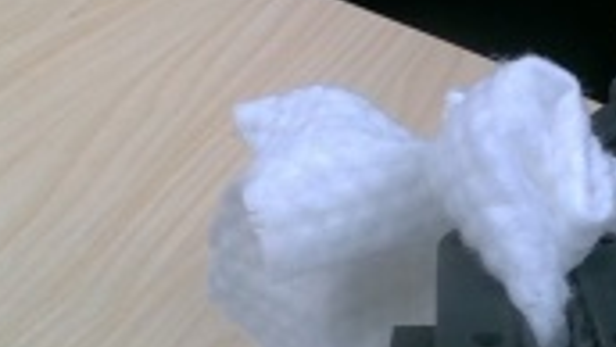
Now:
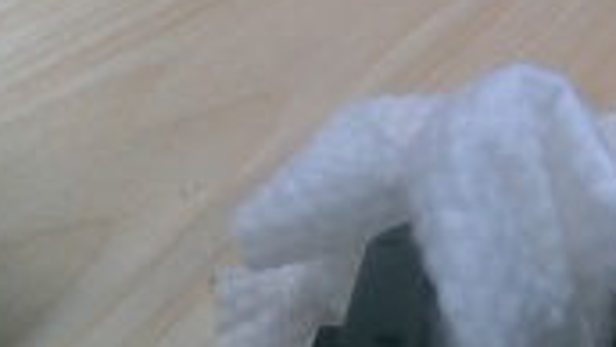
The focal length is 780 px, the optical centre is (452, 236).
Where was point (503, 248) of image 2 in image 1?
moved
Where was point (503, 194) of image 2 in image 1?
moved
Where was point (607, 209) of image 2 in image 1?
moved
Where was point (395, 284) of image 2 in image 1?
on the gripper
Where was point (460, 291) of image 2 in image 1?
moved
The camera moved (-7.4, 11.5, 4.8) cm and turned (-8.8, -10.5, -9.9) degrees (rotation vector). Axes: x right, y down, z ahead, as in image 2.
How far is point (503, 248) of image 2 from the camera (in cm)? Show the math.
Same point in image 1: it moved, so can't triangulate
Depth by eye: about 8.8 cm
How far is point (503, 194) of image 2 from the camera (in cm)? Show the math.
Same point in image 1: it moved, so can't triangulate
Depth by eye: about 9.2 cm
